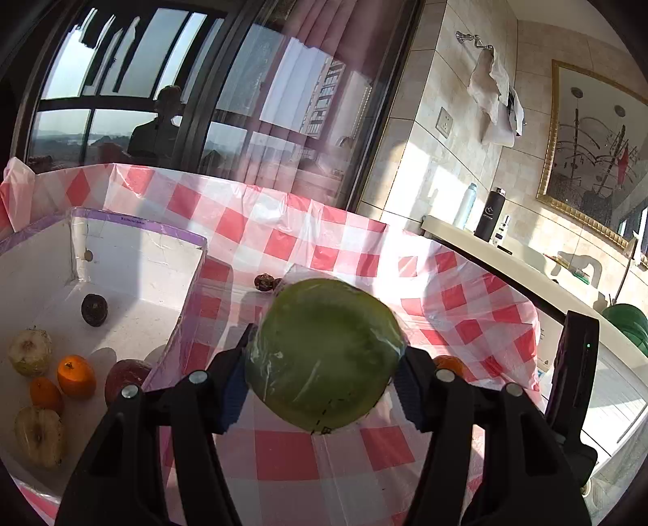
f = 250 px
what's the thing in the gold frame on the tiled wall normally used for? It's a mirror, used for seeing your reflection.
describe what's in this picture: A black two-fingered gripper is at a large green fruit in clear plastic wrap over a red-and-white checked cloth, with a white box of assorted produce on the left and a window, tiled wall and mirror behind.
what is distance of the purple-sided white box at (134,263) to the camera
In m, please. 0.276
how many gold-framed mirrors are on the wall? Just one.
Given the surface at (235,167) and the surface at (472,327), return the one farther from the camera. surface at (235,167)
Give me the range from the camera to the surface at (497,396). In m, please. 0.063
